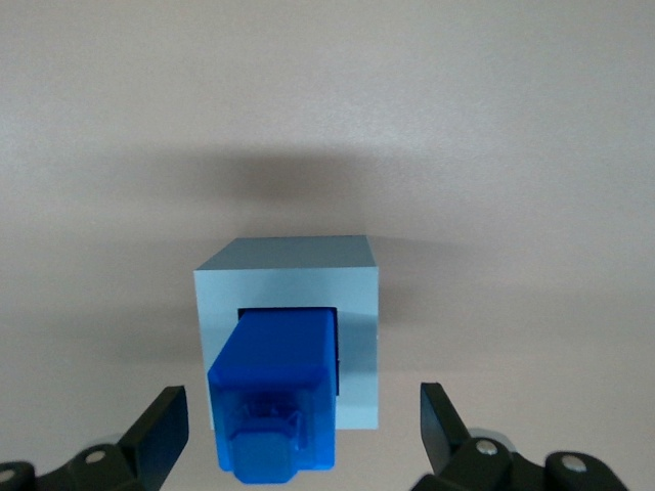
Operator: Align with the small bright blue plastic block located at <271, 377>: left or right? Tell me briefly.
Robot: The small bright blue plastic block located at <271, 377>? left.
